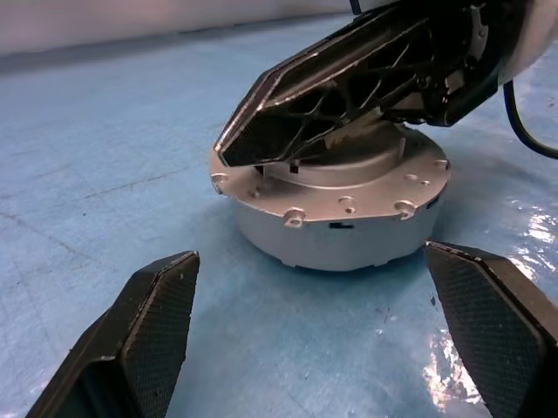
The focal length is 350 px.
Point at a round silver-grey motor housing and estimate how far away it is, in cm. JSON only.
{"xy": [353, 208], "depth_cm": 11.7}
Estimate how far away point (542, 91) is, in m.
0.313
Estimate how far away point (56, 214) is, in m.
0.171
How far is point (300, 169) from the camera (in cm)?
12.6
